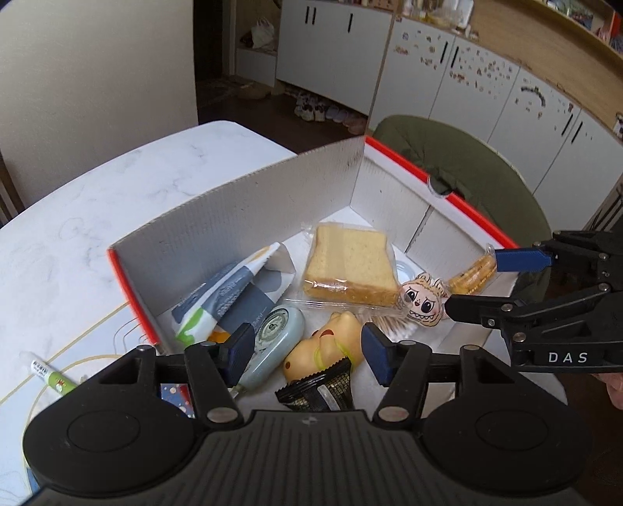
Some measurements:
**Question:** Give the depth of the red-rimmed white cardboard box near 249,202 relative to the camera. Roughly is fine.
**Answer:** 248 mm.

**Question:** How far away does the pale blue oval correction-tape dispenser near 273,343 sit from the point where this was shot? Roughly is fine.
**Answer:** 213 mm.

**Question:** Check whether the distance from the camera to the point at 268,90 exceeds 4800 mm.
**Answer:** No.

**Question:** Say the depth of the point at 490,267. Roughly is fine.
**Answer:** 182 mm.

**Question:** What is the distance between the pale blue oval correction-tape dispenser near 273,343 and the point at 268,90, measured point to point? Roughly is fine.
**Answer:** 2622 mm.

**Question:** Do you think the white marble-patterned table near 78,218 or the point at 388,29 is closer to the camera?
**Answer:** The white marble-patterned table near 78,218.

